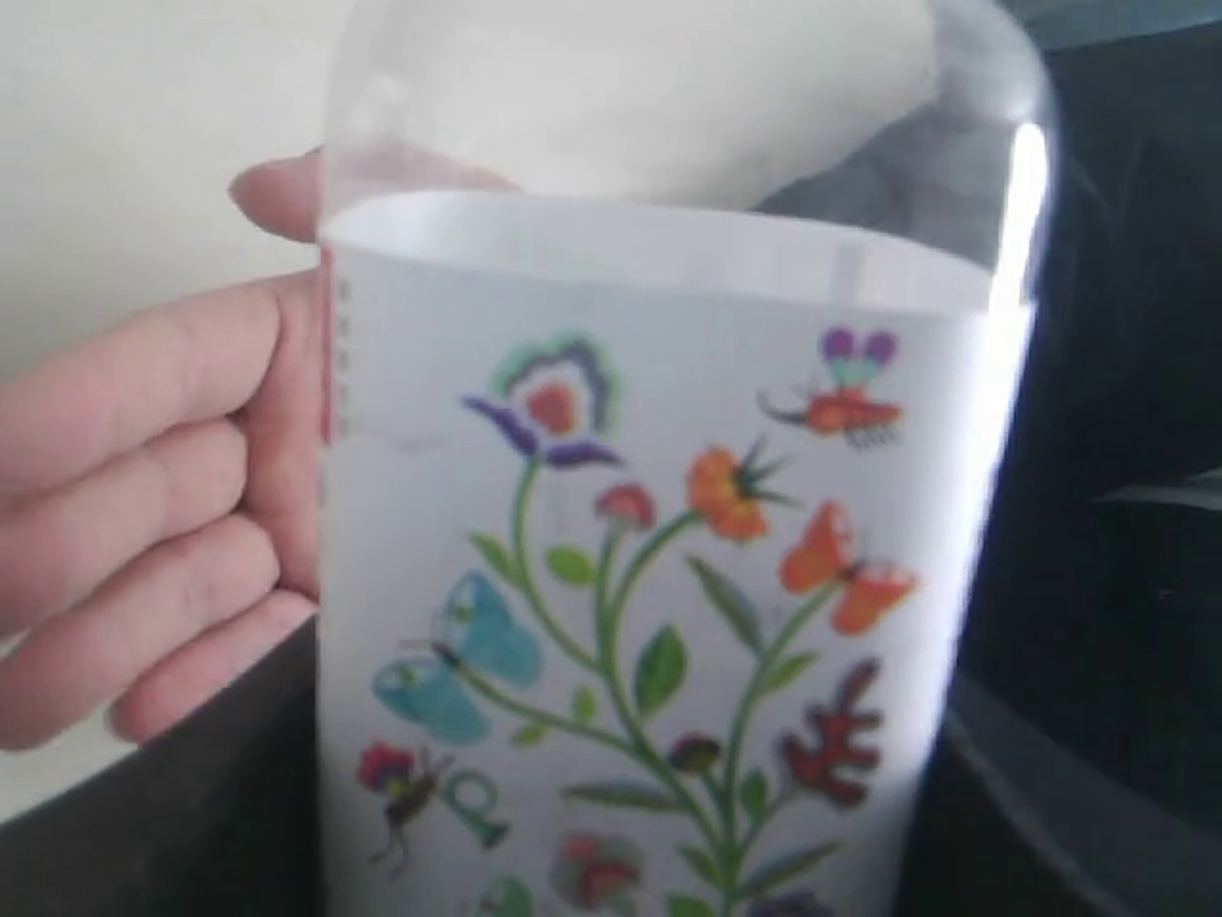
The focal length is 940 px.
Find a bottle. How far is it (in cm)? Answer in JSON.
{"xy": [680, 266], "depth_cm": 6.5}
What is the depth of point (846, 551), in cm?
6.7
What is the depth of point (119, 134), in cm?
22.4
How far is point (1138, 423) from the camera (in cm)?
49.0
